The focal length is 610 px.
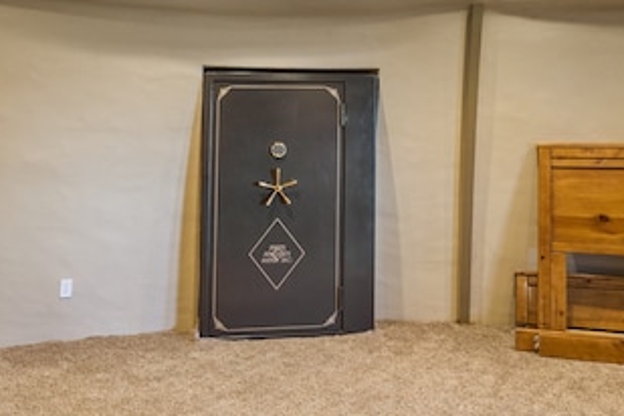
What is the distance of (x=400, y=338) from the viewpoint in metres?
4.10

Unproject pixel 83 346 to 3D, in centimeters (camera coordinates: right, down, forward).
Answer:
(-141, 85, 399)

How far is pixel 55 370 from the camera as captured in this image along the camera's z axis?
357 cm

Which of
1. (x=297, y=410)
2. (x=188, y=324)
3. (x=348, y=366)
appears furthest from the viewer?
(x=188, y=324)

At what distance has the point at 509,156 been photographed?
14.0 ft

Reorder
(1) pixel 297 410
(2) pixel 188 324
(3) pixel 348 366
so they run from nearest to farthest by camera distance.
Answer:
(1) pixel 297 410
(3) pixel 348 366
(2) pixel 188 324

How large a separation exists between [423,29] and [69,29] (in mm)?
2405

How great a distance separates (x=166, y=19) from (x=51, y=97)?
91cm

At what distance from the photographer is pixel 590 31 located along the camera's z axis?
4.05 metres

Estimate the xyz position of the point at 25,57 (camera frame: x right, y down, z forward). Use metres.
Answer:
(-1.82, -0.97, 3.94)

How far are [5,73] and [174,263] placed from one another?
1.63 m

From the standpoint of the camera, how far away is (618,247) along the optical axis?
12.4 feet

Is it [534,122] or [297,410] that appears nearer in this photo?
[297,410]

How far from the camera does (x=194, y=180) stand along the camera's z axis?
14.1 feet

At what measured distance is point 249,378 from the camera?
3.43 metres

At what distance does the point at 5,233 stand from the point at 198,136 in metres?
1.34

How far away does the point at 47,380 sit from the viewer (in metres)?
3.41

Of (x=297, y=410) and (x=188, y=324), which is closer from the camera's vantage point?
(x=297, y=410)

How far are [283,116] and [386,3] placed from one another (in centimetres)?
106

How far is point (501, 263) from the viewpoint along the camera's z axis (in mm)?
4328

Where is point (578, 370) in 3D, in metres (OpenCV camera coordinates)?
(1.54, 0.92, 3.51)

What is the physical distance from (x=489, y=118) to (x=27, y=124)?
3.12 metres
